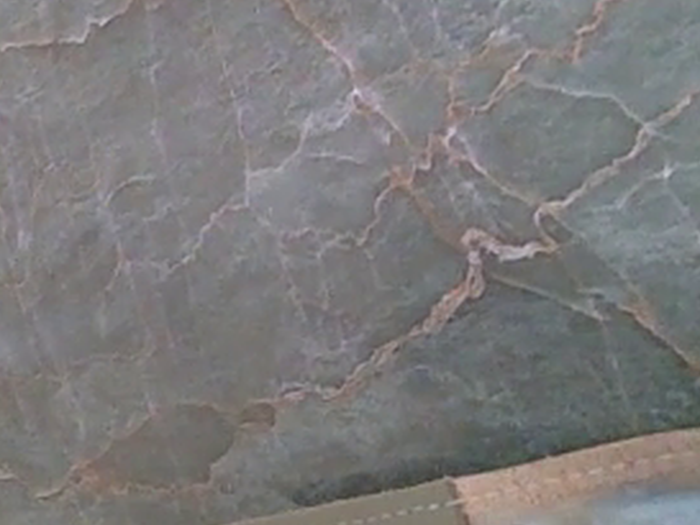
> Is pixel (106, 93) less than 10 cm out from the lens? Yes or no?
no
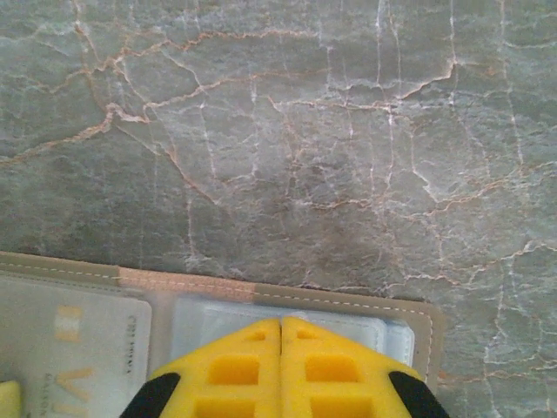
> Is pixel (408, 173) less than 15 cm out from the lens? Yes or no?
yes
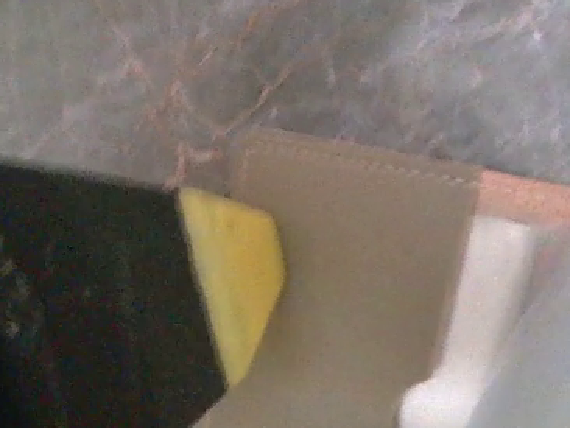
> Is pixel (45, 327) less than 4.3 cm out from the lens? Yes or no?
no
